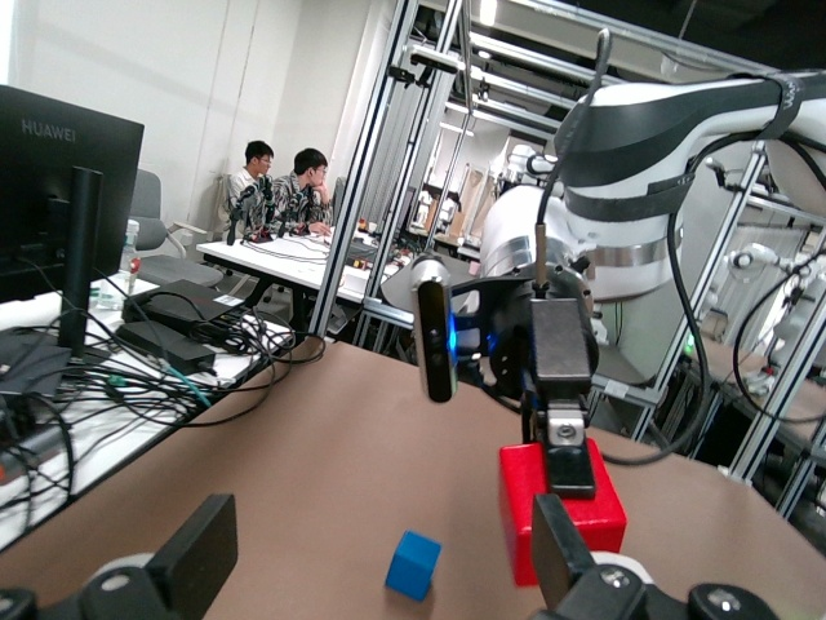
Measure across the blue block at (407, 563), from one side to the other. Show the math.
Real span ~ 4.8 cm
Opposite edges: (392, 558), (433, 572)
Span in pixels = sqrt((433 - 392)**2 + (572 - 558)**2) = 43 px
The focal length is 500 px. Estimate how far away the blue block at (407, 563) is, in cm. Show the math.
Depth = focal length * real span / span in pixels = 500 * 4.8 / 43 = 55.8 cm
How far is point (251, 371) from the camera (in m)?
1.03
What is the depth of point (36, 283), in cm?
76.9
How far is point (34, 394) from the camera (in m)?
0.63
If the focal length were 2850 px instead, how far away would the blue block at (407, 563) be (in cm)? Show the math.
Depth = focal length * real span / span in pixels = 2850 * 4.8 / 43 = 318.1 cm
